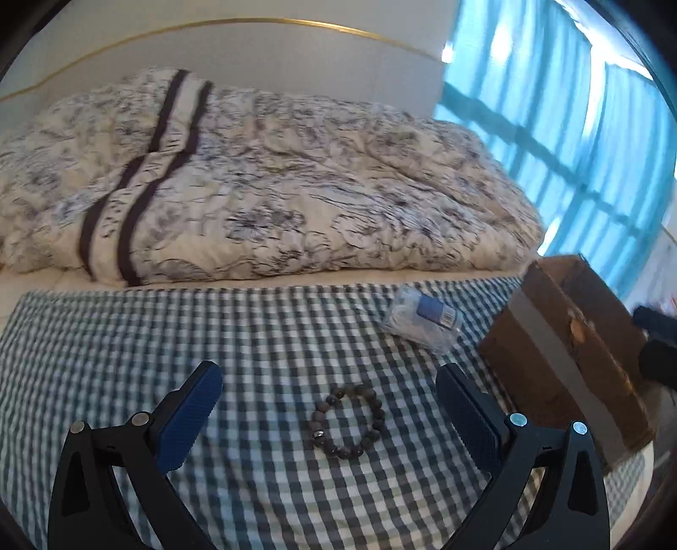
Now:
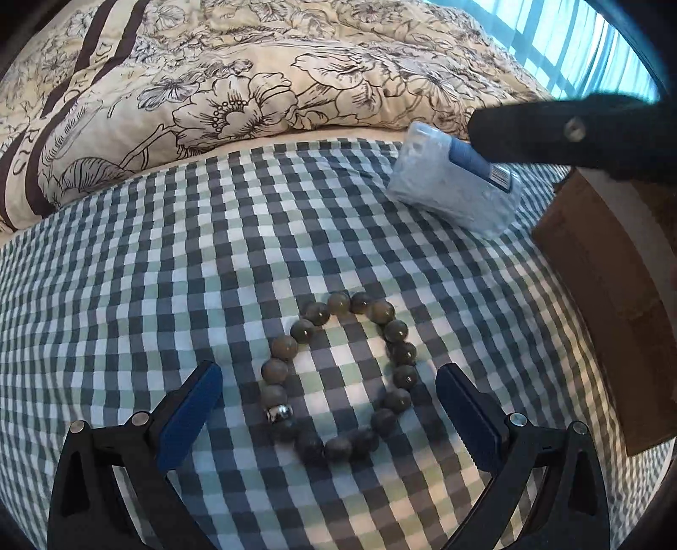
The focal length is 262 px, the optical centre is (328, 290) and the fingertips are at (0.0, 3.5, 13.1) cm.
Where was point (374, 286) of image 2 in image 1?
[367, 381]
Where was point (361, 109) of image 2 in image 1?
[373, 260]
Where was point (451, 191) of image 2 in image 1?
[417, 329]
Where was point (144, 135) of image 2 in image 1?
[230, 260]
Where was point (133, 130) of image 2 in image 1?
[223, 254]
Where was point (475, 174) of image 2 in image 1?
[431, 321]
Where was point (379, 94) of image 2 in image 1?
[386, 250]
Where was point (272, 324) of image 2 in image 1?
[315, 396]
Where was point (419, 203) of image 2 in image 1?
[399, 335]
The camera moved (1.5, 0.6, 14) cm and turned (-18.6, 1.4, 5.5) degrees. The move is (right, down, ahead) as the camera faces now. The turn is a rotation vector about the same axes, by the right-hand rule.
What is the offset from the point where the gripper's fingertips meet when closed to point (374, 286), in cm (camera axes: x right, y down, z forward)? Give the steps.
Match in image 1: (367, 381)
Lens distortion: too large to triangulate
Estimated depth ≈ 13.9 cm
Right of the camera = (x − centre x) × depth / focal length = (374 − 328) × 13.9 / 262 = 2.4 cm
Down from the camera = (y − centre y) × depth / focal length = (286 − 290) × 13.9 / 262 = -0.2 cm
From the fingertips = (right, down, depth) − fingertips = (2.4, -0.2, 13.9) − (0.0, 3.5, 13.1) = (2.4, -3.7, 0.8) cm
Between the fingers? no
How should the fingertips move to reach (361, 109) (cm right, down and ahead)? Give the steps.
Match in image 1: (373, 260)
Lens distortion: too large to triangulate
Estimated depth ≈ 20.3 cm
Right of the camera ≈ 3.2 cm
Down from the camera ≈ -17.2 cm
From the fingertips = (right, down, depth) − fingertips = (3.2, -17.2, 20.3) − (0.0, 3.5, 13.1) = (3.2, -20.7, 7.2) cm
Between the fingers? no
